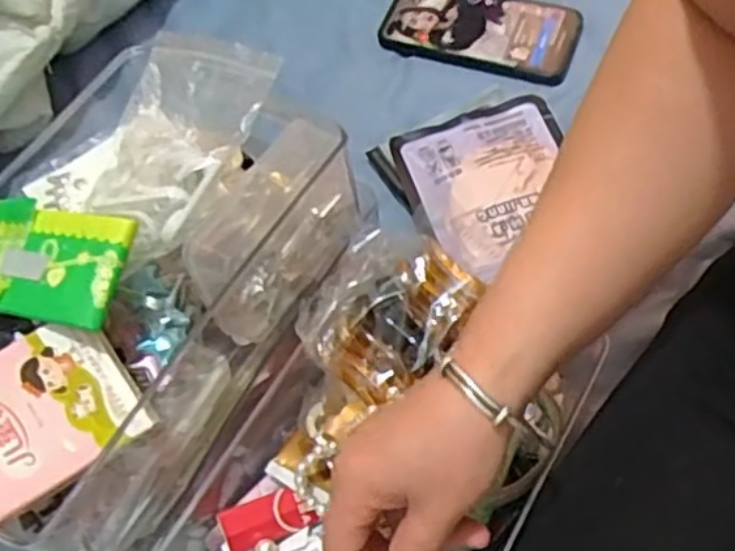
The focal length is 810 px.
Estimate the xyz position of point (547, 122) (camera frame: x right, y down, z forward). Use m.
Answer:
(0.127, -0.106, 0.564)

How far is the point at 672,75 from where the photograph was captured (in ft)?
1.087

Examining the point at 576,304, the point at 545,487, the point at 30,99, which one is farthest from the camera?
the point at 30,99

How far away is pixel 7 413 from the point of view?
0.380 m

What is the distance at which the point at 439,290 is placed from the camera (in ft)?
1.434

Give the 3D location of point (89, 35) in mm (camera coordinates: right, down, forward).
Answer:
(-211, -182, 682)

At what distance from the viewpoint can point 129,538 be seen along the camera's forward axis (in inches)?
16.03

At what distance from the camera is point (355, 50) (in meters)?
0.660

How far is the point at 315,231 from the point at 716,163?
22.5 centimetres

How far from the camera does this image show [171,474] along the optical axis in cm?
41.7

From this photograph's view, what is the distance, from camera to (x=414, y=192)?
22.29 inches

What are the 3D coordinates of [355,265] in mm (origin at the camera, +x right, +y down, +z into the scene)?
(-5, -4, 464)

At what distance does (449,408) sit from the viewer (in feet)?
1.086

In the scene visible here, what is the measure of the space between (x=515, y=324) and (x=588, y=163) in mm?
77

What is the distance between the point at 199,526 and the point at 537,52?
1.392ft

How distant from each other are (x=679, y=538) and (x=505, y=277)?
148 millimetres

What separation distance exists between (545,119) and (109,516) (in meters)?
0.374

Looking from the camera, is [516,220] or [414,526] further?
[516,220]

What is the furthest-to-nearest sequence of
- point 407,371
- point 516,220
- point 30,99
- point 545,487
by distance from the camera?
point 30,99
point 516,220
point 407,371
point 545,487

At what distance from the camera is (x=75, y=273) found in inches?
14.91

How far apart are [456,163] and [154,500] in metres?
0.286

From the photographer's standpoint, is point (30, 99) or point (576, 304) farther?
point (30, 99)
